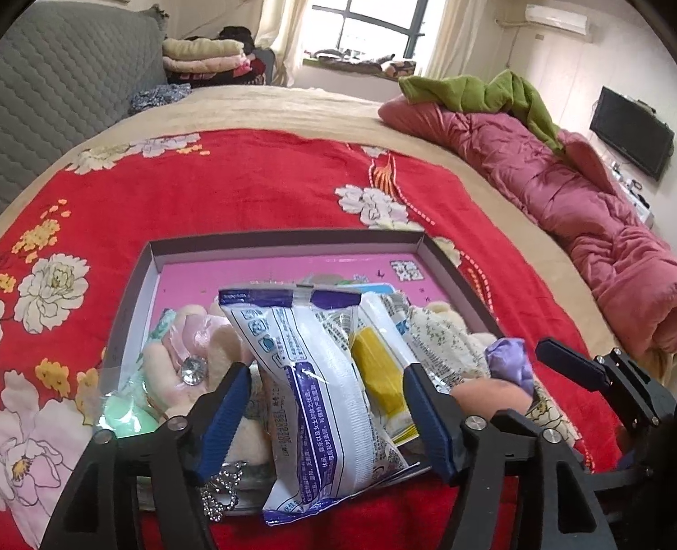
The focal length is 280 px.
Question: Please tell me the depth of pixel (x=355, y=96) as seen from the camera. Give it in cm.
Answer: Approximately 243.7 cm.

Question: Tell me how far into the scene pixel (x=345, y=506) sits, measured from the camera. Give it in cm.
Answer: Approximately 12.3 cm.

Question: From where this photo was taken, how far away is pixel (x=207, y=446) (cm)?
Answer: Approximately 6.3 cm.

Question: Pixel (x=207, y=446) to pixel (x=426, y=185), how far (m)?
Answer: Approximately 0.541 m.

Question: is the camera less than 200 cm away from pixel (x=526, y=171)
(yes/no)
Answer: Yes.

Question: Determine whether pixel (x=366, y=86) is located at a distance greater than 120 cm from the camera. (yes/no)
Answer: Yes.

